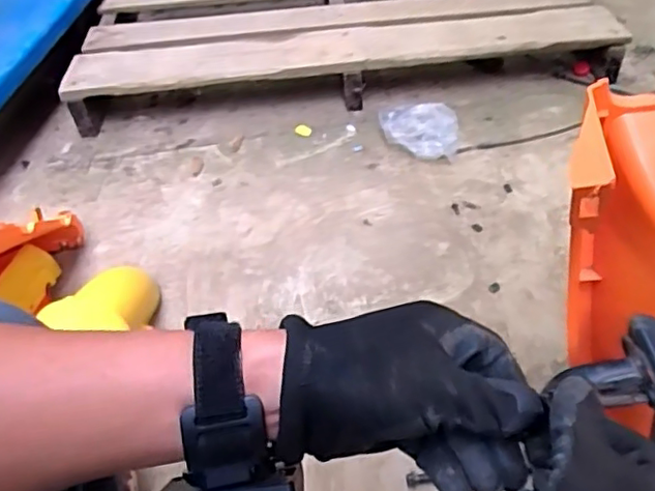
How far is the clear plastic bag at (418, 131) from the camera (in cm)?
116.8
